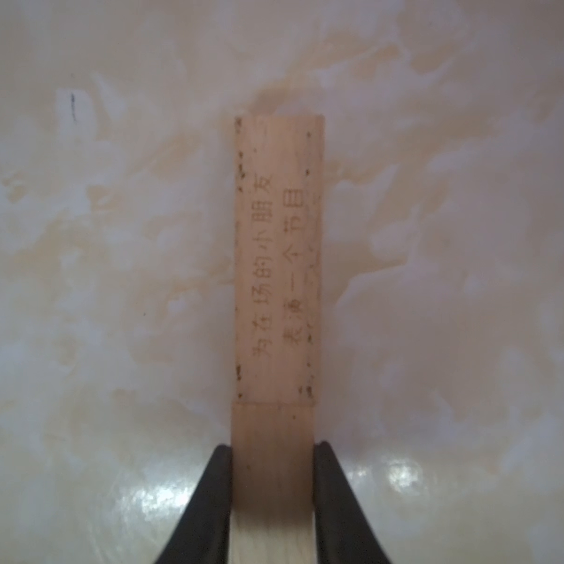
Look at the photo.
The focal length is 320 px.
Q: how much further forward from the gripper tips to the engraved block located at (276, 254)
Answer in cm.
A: 1.8 cm.
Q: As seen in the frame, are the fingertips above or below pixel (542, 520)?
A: Above.
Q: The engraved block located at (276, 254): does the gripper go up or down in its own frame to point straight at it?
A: Up.
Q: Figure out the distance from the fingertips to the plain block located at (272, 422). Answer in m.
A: 0.016 m.
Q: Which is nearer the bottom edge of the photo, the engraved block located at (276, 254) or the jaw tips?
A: The jaw tips.
